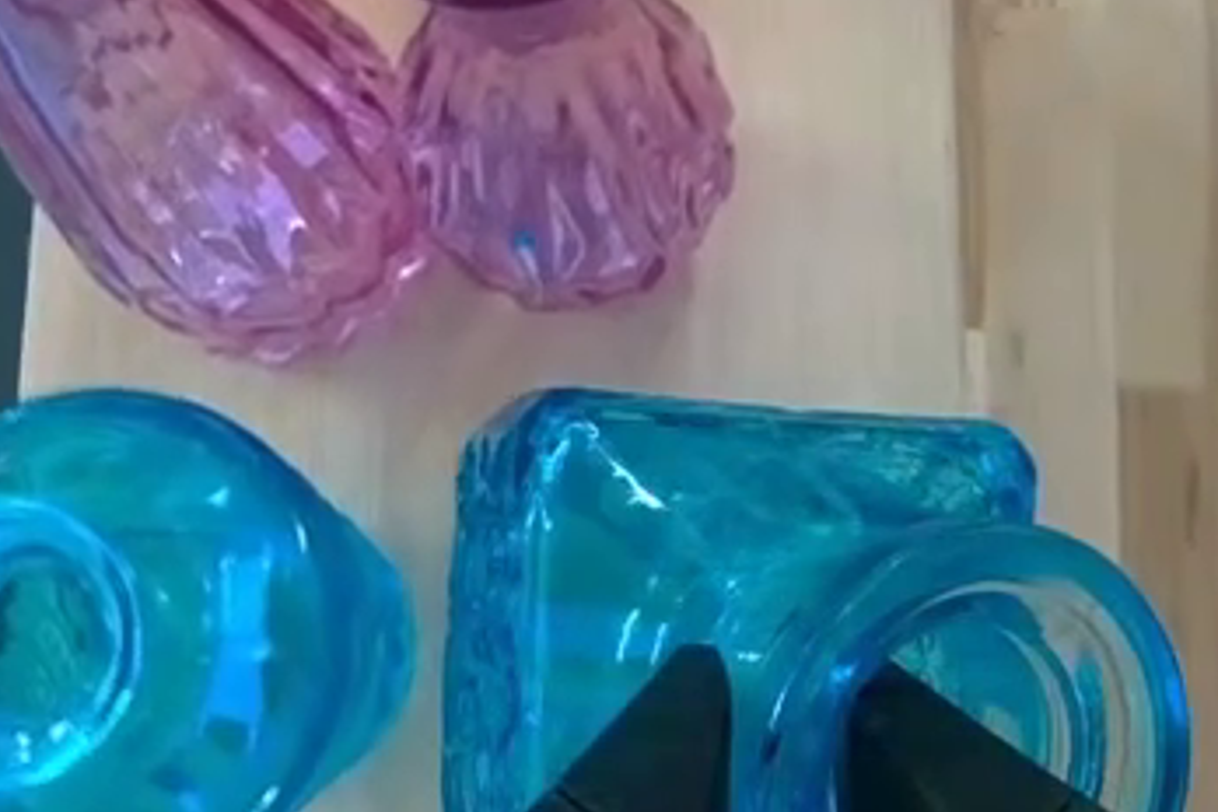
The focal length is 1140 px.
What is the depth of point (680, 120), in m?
0.183
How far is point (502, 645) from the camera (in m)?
0.134
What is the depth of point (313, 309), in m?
0.216
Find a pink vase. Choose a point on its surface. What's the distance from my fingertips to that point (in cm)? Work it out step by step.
Where the fingertips would meet: at (795, 705), depth ~ 11.0 cm
Pink vase: at (561, 82), depth ~ 16.4 cm
Ahead = object depth - fingertip depth = 16.4 - 11.0 = 5.4 cm
Right of the fingertips ~ -2.9 cm
Down from the fingertips ~ -8.0 cm
Distance = sqrt(ahead**2 + right**2 + down**2) = sqrt(5.4**2 + (-2.9)**2 + (-8.0)**2) = 10.1 cm
